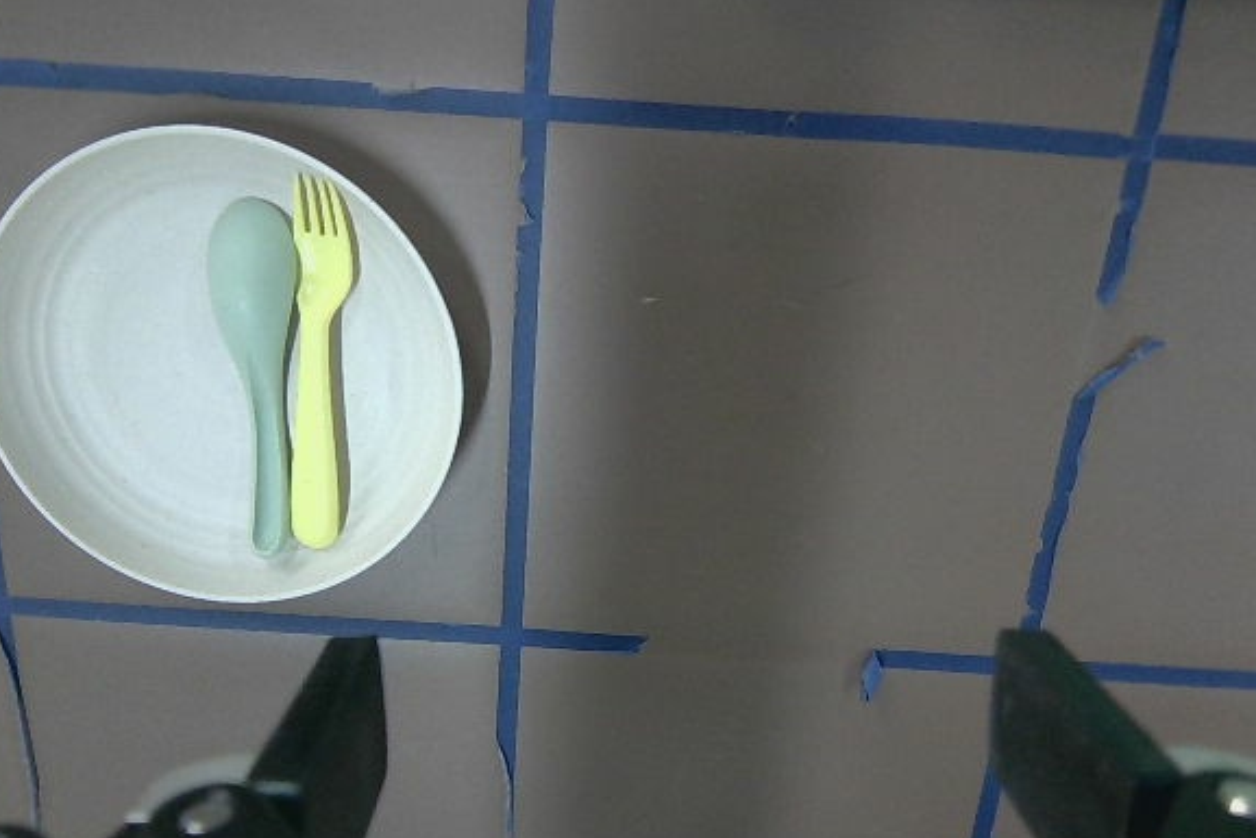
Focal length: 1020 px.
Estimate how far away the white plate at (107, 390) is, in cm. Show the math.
Actual size ≈ 19.8 cm
Opposite edges: (34, 183), (395, 545)
Size in the image = √((395 − 34)² + (545 − 183)²) = 511 px
Distance from the camera = focal length × actual size ÷ size in the image = 1020 × 19.8 ÷ 511 = 39.5 cm
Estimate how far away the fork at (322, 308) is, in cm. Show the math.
Actual size ≈ 15.5 cm
Opposite edges: (319, 547), (325, 179)
Size in the image = √((325 − 319)² + (547 − 179)²) = 368 px
Distance from the camera = focal length × actual size ÷ size in the image = 1020 × 15.5 ÷ 368 = 43.0 cm
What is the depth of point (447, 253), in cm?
41.7
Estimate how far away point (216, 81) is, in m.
0.397
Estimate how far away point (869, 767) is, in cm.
49.4
